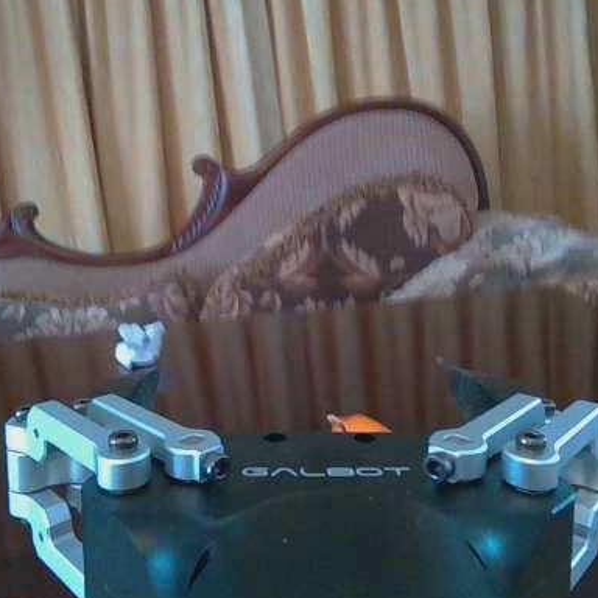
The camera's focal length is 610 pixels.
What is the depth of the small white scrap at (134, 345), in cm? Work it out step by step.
True size ≈ 4.1 cm
Edge pixels: (115, 347), (160, 344)
Size in pixels = √((160 − 115)² + (347 − 344)²) = 45 px
Distance from the camera = focal length × true size ÷ size in pixels = 610 × 4.1 ÷ 45 = 55.6 cm
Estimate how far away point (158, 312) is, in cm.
160.3
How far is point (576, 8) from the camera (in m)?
2.199
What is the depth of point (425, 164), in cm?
171.1
